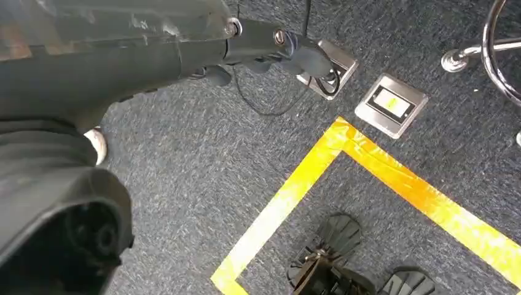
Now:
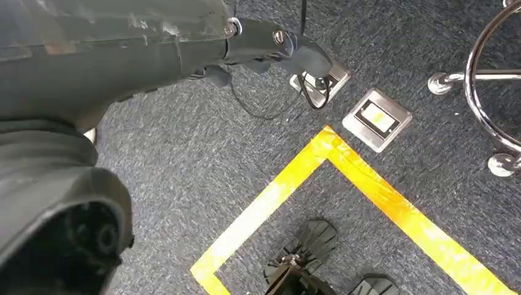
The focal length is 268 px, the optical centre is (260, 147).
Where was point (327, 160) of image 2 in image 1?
[343, 151]
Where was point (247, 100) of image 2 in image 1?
[254, 99]
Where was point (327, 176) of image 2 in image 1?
[344, 169]
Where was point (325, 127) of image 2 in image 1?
[338, 118]
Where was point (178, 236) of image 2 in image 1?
[196, 245]
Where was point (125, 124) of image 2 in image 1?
[135, 136]
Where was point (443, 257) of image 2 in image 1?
[479, 243]
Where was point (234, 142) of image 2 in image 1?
[245, 143]
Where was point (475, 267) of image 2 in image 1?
[515, 251]
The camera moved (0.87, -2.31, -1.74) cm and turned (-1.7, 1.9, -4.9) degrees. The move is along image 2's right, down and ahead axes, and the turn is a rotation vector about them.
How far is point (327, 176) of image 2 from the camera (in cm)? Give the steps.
Match in image 1: (344, 169)
Lens distortion: small
Without the rotation = (344, 169) rotated by (1.7, -1.9, 4.9) degrees = (332, 167)
Parallax in y = 167 - 176 = -9 px, too small to triangulate
Depth ≈ 67.0 cm
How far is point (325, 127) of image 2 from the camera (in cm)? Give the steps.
Match in image 1: (338, 118)
Lens distortion: small
Without the rotation = (338, 118) rotated by (1.7, -1.9, 4.9) degrees = (331, 117)
Parallax in y = 117 - 127 = -10 px
Pixels from centre = 117 - 147 = -30 px
Depth = (focal length · move down - pixels from centre · move ahead) / parallax = (268 · (-2.31) - (-30) · (-1.74)) / (-10) = (-619.08 - 52.2) / (-10) = -671.28 / (-10) = 67.1 cm
